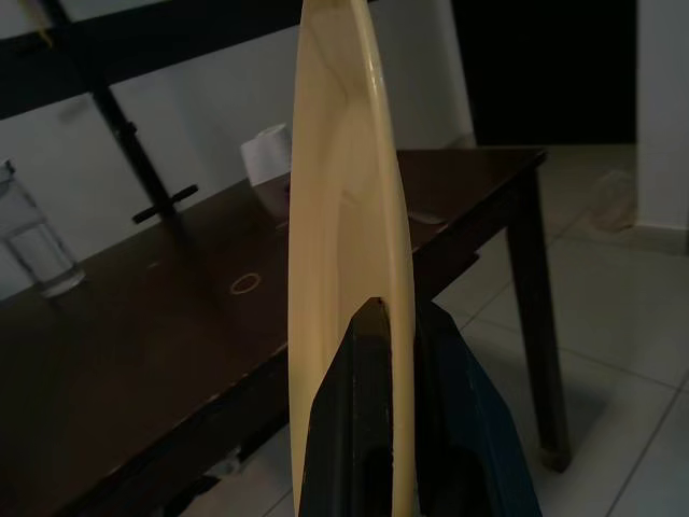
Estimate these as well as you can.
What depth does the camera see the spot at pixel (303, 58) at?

Estimated at 16.9 cm.

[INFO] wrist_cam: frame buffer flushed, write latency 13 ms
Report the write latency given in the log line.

13 ms

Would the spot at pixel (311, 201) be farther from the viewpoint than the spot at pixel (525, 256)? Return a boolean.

false

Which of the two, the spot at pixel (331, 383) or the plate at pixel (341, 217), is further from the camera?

I'd go with the plate at pixel (341, 217).

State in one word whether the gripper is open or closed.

Closed

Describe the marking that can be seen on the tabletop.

There is a pale ring-shaped mark on the dark tabletop.

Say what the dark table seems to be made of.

It seems to be made of dark brown wood.

